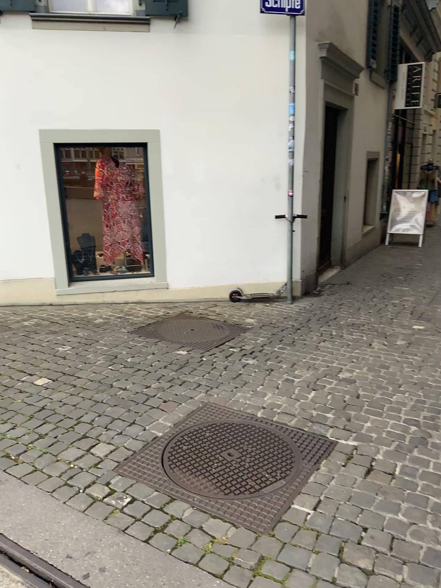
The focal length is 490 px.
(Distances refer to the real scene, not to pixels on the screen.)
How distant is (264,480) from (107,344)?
2.09 meters

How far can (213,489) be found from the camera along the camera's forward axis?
2123 millimetres

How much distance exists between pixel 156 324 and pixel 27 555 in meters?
2.93

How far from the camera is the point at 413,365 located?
3621mm

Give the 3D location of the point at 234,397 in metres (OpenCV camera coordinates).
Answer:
(0.09, 0.68, 3.02)

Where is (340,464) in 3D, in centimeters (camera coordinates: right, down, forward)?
(57, 83, 230)

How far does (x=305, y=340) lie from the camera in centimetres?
416

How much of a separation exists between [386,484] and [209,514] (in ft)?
2.59

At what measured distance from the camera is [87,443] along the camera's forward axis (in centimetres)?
248

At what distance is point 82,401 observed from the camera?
9.54 ft

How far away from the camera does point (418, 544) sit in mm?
1784

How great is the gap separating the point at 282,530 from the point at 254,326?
2.82 m

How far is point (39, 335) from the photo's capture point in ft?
13.6

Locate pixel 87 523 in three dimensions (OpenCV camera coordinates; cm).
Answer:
(-51, 91, 188)

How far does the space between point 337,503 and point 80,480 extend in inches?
44.0

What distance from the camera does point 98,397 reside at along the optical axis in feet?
9.75

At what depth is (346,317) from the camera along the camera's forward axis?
4875 mm

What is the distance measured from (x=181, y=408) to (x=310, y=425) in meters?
0.74
